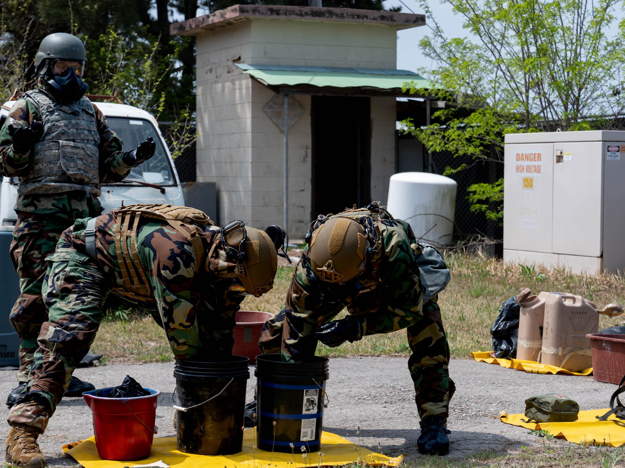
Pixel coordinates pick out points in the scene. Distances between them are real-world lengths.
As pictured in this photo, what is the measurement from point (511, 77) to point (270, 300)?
246 inches

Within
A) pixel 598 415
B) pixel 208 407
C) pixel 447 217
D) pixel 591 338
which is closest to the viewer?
pixel 208 407

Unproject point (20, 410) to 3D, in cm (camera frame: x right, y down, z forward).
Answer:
(-142, 86, 403)

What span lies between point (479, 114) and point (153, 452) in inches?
401

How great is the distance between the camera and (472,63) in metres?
13.3

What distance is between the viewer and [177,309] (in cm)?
403

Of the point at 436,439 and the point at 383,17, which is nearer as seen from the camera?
the point at 436,439

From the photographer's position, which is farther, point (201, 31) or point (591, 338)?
point (201, 31)

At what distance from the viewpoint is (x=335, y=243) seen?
4.07 meters

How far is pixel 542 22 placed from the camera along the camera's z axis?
12.7 metres

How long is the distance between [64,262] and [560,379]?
4099 mm

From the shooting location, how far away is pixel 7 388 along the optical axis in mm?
6016

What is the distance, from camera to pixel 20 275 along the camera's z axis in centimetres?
535

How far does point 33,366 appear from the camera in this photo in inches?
164

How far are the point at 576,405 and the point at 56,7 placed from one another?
47.8 ft

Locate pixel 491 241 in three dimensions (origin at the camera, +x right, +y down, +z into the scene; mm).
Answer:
(2890, 114, 13306)

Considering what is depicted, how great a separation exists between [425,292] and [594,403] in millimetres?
2005

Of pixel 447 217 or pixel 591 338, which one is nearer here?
pixel 591 338

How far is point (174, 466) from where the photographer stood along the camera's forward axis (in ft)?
13.4

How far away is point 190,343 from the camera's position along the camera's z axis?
4139mm

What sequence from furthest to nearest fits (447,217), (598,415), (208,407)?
(447,217) > (598,415) > (208,407)

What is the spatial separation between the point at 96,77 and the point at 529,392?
13440 mm

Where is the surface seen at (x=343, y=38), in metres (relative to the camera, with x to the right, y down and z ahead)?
(0.56, -3.56, 14.99)
